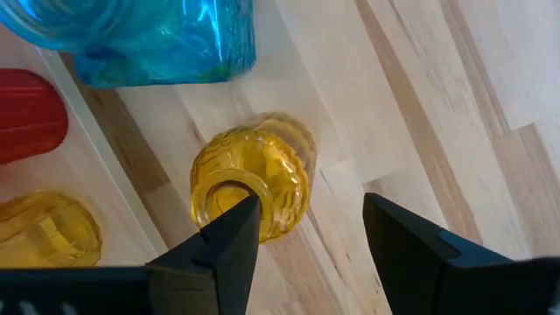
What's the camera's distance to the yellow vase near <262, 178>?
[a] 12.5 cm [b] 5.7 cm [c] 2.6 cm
a
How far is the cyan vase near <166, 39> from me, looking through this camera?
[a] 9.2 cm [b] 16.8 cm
a
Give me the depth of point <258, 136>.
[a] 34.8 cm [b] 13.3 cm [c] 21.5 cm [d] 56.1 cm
b
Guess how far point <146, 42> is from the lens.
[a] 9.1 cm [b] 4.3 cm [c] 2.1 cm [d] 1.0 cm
a
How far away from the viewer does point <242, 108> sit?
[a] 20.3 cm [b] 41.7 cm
a
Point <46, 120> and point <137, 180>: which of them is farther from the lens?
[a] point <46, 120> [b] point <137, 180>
b
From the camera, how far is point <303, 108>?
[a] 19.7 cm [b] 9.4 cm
a
